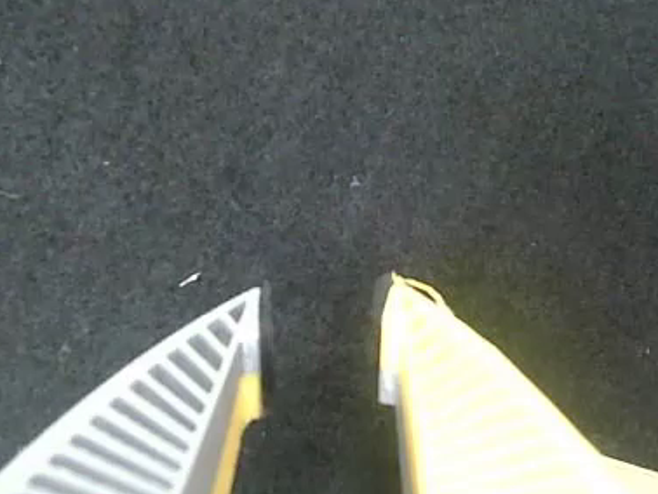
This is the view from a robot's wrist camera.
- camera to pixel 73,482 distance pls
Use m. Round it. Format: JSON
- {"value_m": 0.09}
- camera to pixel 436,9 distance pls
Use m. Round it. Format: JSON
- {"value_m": 0.18}
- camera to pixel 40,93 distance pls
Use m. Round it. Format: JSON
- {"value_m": 0.16}
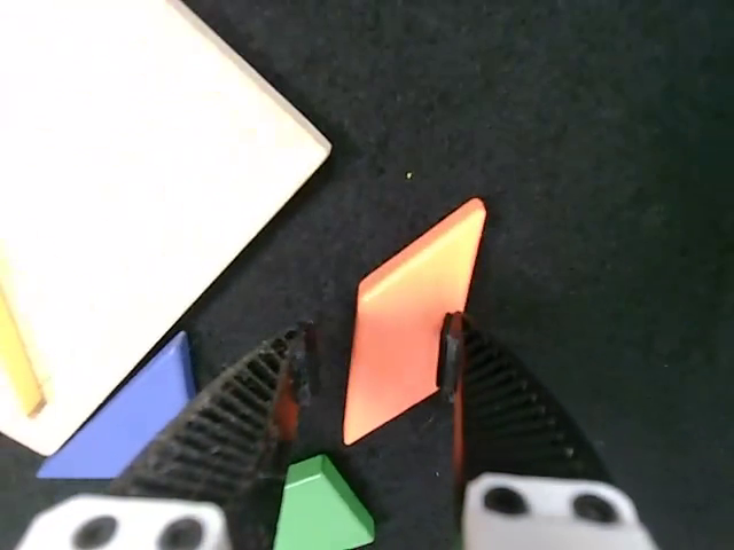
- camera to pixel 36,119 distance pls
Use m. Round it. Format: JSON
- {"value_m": 0.12}
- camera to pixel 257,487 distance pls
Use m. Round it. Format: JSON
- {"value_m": 0.08}
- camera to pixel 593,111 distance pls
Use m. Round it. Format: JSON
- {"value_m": 0.12}
